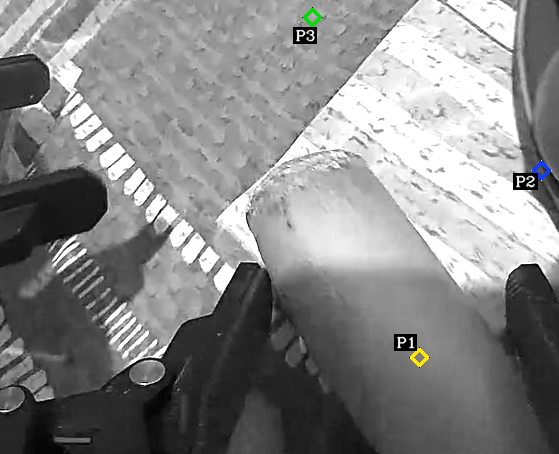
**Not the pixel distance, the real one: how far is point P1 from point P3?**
My estimate is 12.3 centimeters.

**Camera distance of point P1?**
9.2 centimeters from the camera.

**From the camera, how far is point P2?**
The camera is 11.6 centimeters from point P2.

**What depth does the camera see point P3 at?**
Roughly 16.4 centimeters from the viewpoint.

